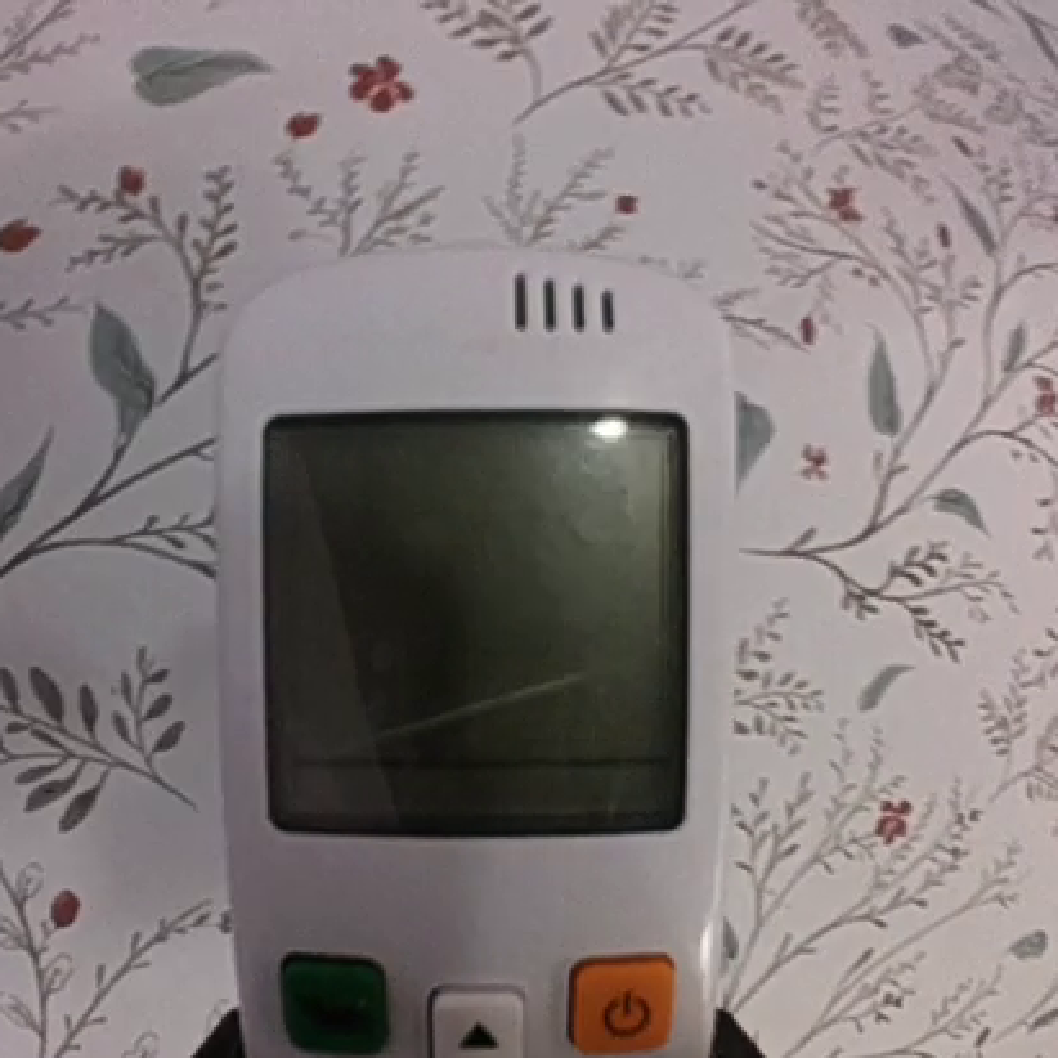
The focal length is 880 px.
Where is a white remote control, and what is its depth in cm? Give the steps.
Pixel: (477, 438)
Endpoints: (222, 742), (724, 742)
Size in the image = 724 - 222 = 502 px
Real size ≈ 4.2 cm
Distance from the camera = focal length * real size / size in the image = 880 * 4.2 / 502 = 7.4 cm
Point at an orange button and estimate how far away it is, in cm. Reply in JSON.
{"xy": [621, 992], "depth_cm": 7.0}
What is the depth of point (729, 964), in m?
0.204
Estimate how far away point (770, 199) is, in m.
0.222
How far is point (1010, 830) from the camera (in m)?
0.242
